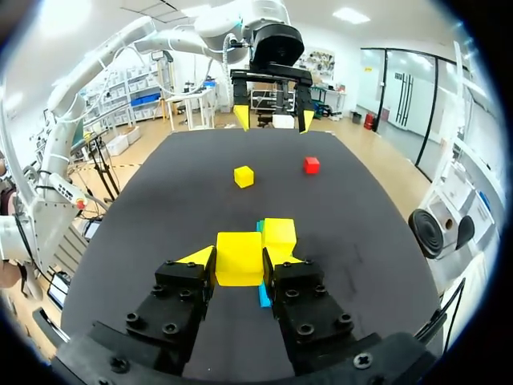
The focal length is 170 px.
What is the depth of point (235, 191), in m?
0.344
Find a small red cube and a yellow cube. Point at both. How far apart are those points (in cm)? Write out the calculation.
Small red cube: at (313, 164), depth ≈ 37.9 cm
Yellow cube: at (243, 174), depth ≈ 34.2 cm
Gap in the image plane ≈ 16.7 cm
Depth gap = 37.9 − 34.2 = 3.7 cm
Distance = √(gap in the image plane² + depth gap²) = √(16.7² + 3.7²) = 17.1 cm
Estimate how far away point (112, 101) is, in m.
3.385
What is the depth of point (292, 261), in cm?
8.1
